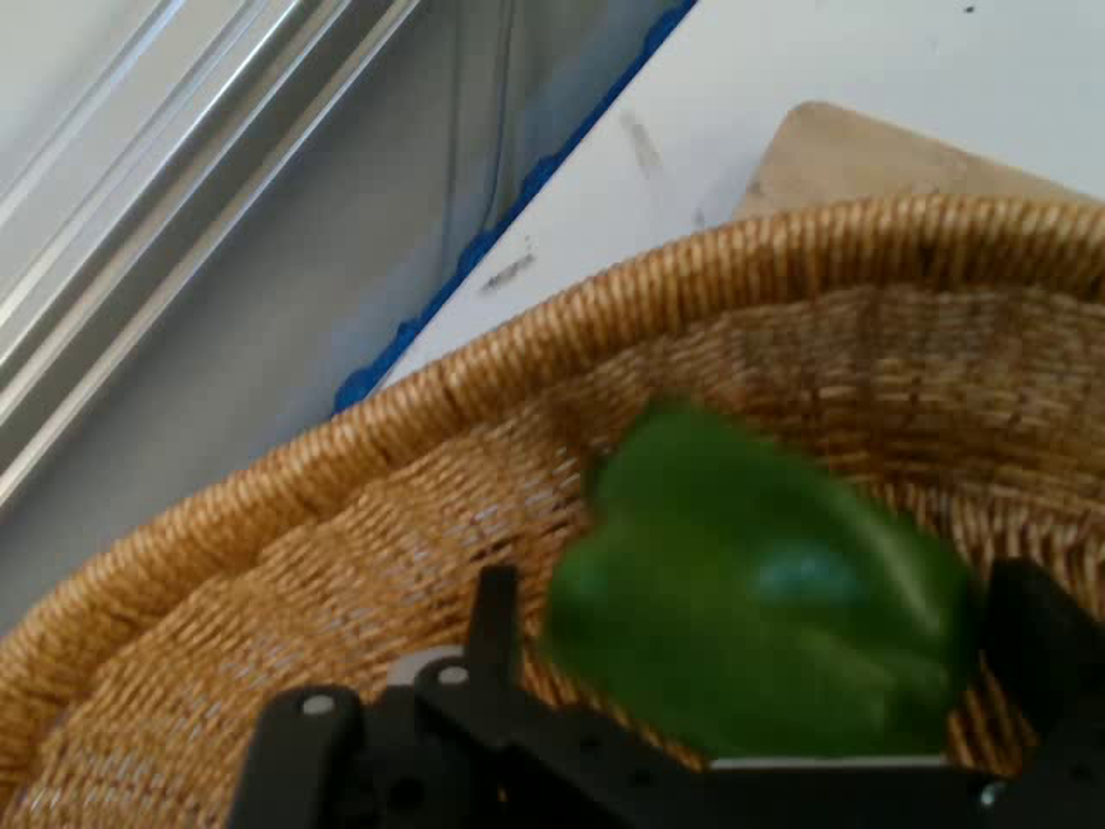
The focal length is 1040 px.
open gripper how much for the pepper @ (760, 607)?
Something like 7.2 cm.

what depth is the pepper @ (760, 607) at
Close to 19.3 cm.

